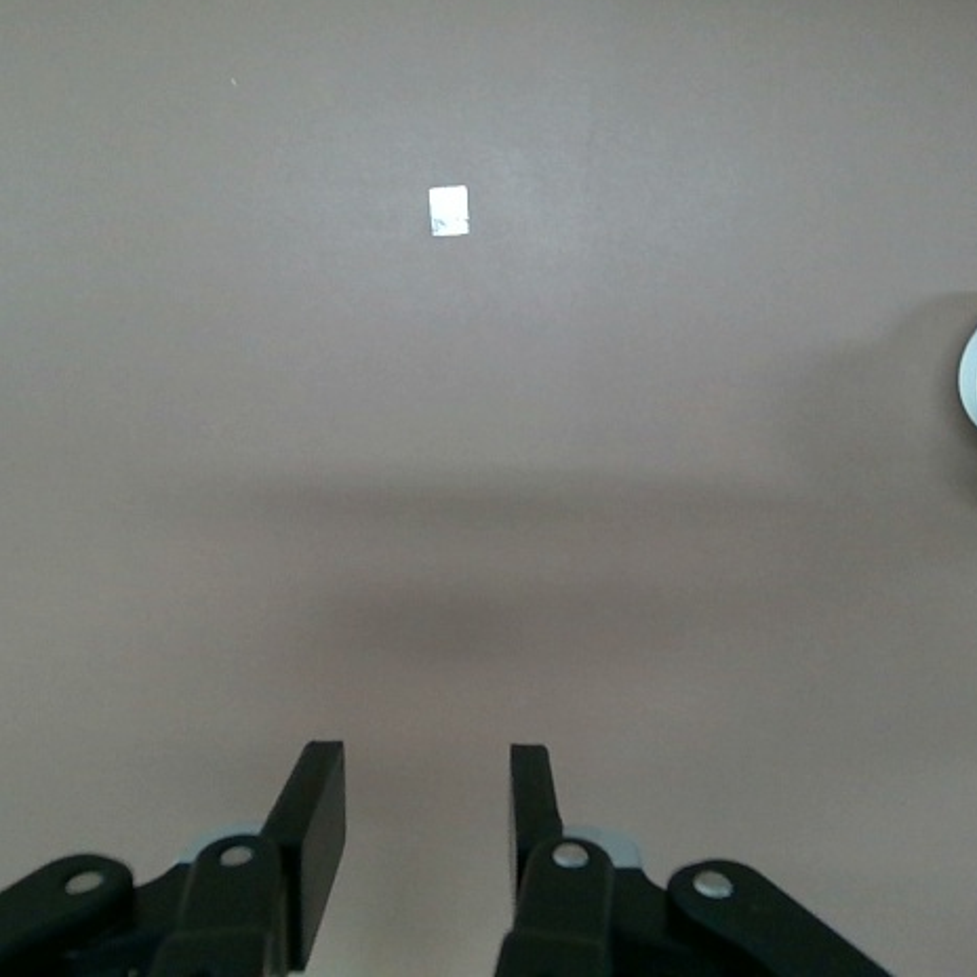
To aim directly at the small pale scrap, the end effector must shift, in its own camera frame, up.
